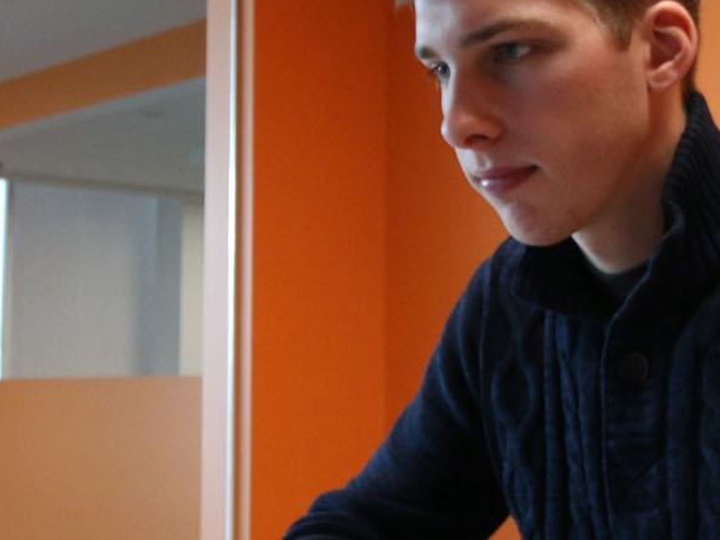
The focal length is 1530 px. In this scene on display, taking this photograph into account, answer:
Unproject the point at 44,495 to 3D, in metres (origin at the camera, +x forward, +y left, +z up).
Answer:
(2.94, 0.59, -0.42)

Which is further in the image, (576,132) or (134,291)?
(134,291)

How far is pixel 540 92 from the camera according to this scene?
111cm

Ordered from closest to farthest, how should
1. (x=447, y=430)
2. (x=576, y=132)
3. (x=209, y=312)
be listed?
(x=576, y=132) → (x=447, y=430) → (x=209, y=312)

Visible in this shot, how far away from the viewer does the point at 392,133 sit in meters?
3.05

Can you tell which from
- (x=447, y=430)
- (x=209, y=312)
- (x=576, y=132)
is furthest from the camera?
(x=209, y=312)

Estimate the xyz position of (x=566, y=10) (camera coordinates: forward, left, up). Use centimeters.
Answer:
(111, -15, 19)

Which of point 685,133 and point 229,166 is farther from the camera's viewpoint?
point 229,166

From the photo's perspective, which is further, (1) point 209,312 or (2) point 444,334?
(1) point 209,312

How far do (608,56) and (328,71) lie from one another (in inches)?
74.3

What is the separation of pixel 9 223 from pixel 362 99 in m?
0.72

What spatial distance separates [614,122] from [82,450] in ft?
6.60

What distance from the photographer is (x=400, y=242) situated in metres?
3.02

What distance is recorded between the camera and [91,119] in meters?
3.00

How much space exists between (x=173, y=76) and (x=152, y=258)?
1.19ft

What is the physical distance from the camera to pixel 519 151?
1131 millimetres

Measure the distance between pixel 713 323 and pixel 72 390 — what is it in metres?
2.01

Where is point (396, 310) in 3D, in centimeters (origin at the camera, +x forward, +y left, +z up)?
(303, -7, -8)

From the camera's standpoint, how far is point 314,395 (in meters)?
2.94

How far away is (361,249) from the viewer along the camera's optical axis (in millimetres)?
3032

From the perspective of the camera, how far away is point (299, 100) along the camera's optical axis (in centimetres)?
294

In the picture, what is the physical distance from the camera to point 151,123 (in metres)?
3.04

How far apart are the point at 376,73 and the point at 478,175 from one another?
1926 mm
